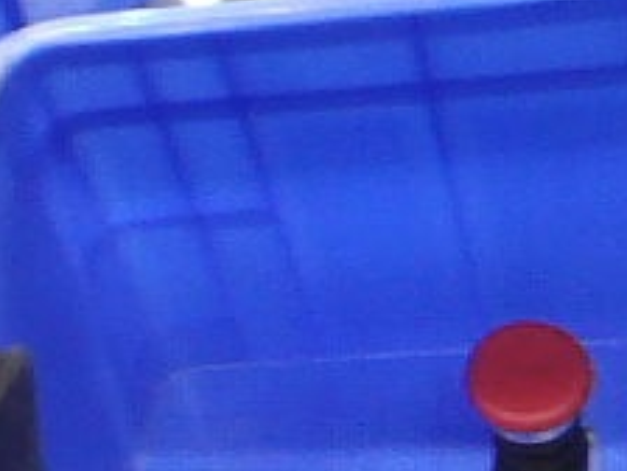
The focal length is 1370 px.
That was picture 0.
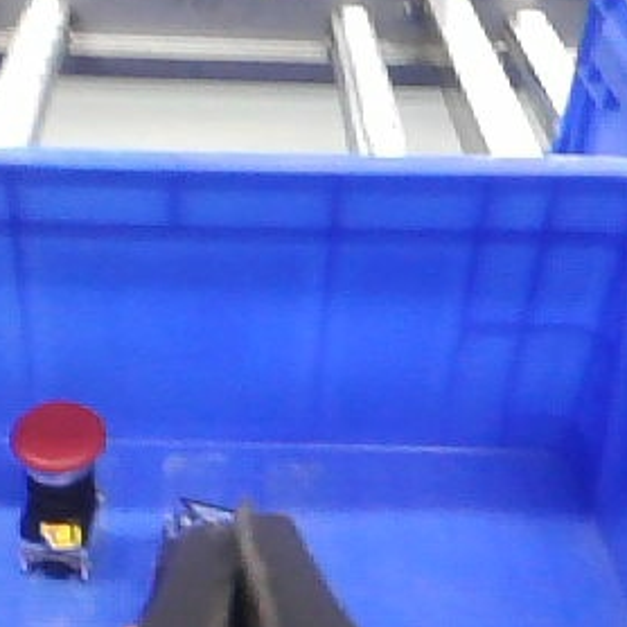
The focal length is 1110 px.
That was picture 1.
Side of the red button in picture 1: left.
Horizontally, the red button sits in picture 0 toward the right.
